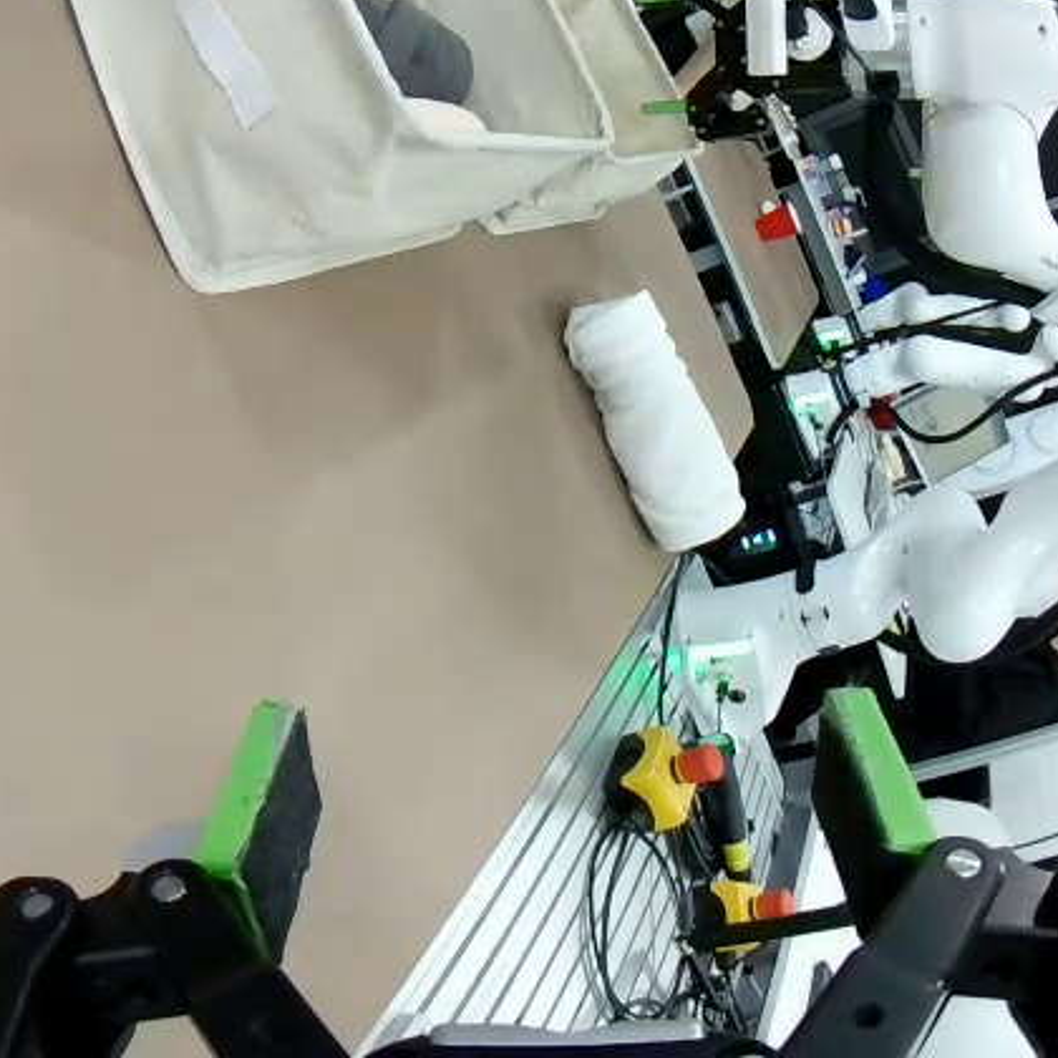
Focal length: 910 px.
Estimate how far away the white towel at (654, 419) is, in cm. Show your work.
Actual size ≈ 20.7 cm
Endpoints: (603, 304), (709, 541)
Size in the image = √((709 − 603)² + (541 − 304)²) = 260 px
Depth = focal length × actual size ÷ size in the image = 910 × 20.7 ÷ 260 = 72.5 cm
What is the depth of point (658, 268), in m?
1.044
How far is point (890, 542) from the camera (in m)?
1.013
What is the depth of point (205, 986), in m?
0.076
